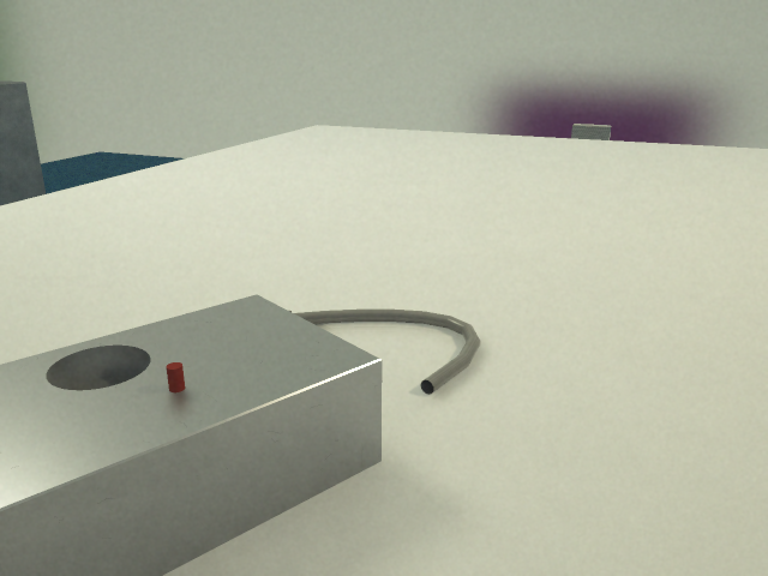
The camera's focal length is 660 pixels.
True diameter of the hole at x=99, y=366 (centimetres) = 3.0
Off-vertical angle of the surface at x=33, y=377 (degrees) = 90
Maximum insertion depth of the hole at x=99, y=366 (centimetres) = 1.1
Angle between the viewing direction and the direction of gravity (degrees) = 69
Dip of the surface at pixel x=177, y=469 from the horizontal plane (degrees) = 90
